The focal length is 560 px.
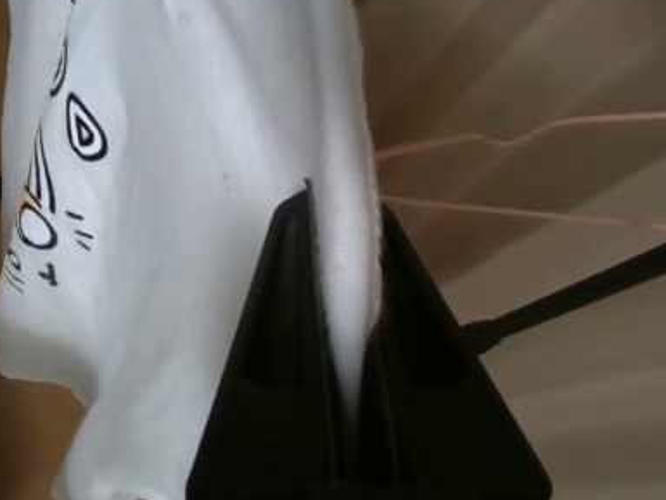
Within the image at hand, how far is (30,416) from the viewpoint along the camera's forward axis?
103.4 centimetres

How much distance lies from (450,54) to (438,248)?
31.2cm

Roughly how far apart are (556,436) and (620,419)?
0.428 feet

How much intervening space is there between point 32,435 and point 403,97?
906mm

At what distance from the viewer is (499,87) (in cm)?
69.5

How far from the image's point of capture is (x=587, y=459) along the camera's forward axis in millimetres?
883

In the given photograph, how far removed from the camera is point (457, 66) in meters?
0.72

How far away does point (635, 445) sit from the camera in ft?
2.63

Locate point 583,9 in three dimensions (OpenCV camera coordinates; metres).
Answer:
(0.256, -0.247, 0.584)

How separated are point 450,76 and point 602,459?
60.0cm

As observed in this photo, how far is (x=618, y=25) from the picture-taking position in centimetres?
57.0

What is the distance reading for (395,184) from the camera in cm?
90.3

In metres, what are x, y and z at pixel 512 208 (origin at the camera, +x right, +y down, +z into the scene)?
(0.241, -0.057, 0.774)

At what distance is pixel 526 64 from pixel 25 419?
103.9 cm

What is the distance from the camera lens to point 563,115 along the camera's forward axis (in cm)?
66.0

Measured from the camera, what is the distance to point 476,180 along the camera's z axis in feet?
2.60

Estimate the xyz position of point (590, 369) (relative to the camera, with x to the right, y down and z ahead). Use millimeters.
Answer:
(345, 160, 782)

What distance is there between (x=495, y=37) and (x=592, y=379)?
472 millimetres
